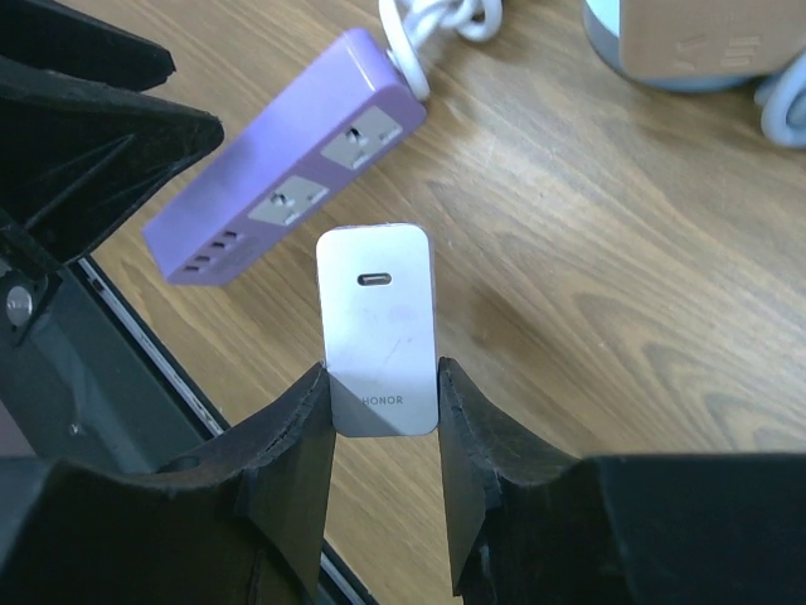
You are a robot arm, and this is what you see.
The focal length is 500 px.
**In actual dimensions, is the purple power strip or the white rectangular HONOR charger plug shorter in length?**
white rectangular HONOR charger plug

**To get the purple power strip over to the white rectangular HONOR charger plug, would it have to move closer to the camera or farther from the camera?**
closer

**Looking at the picture, is the white rectangular HONOR charger plug down or up from the purple power strip? Just say which.**
down

